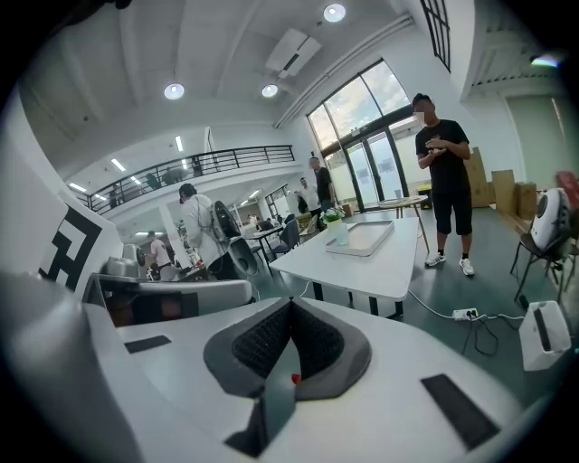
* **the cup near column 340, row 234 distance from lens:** 0.67m
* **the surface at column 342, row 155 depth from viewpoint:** 4.34m
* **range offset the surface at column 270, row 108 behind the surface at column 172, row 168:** 1.46m
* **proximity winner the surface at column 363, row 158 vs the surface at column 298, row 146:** The surface at column 363, row 158
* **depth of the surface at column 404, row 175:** 3.05m
